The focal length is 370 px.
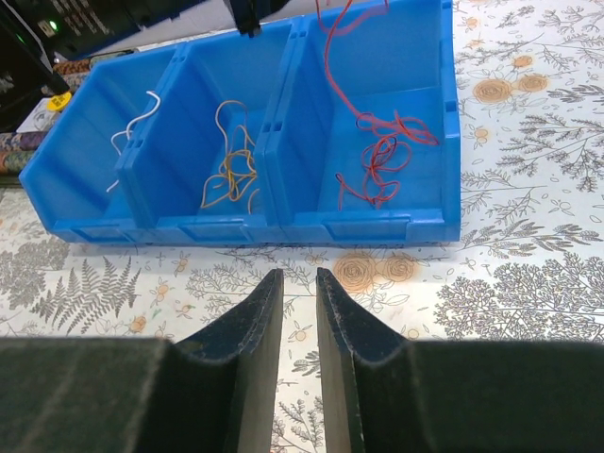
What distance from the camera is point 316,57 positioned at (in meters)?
0.410

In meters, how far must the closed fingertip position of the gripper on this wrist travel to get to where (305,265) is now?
0.223

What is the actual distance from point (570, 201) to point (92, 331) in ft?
1.632

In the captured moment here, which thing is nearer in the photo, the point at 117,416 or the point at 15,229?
the point at 117,416

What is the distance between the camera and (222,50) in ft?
1.457

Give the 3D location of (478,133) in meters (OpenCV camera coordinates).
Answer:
(0.187, -0.103, 0.390)

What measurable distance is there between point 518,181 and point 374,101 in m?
0.195

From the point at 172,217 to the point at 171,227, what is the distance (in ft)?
0.040

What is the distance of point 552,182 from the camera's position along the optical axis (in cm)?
33.8

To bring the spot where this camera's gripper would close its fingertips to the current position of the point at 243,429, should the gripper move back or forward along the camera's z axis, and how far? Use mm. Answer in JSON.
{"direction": "back", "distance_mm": 86}

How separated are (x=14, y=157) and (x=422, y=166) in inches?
24.03

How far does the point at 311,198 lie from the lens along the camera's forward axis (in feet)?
1.246

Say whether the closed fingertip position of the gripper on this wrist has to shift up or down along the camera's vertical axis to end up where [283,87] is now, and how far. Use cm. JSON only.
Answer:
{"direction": "up", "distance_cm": 15.4}

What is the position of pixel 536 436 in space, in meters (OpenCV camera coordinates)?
(0.018, 0.016, 0.029)

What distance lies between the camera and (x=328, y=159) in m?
0.430

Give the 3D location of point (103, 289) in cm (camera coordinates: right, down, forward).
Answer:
(-23.6, 6.9, 43.6)

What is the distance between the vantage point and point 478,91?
42.1cm

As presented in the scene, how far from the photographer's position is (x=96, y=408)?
30mm

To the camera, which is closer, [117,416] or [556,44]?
[117,416]

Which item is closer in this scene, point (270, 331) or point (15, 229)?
point (270, 331)

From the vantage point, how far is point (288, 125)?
1.078 ft

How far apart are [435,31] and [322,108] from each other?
140mm

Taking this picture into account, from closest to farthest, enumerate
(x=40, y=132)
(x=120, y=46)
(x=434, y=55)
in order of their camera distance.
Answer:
(x=434, y=55) < (x=40, y=132) < (x=120, y=46)

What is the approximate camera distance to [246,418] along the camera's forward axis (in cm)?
6.0

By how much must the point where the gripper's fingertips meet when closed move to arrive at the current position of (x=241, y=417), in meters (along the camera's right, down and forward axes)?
(-0.008, 0.010, -0.091)

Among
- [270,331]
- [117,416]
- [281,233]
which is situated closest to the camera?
[117,416]

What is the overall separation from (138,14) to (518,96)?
38.1 centimetres
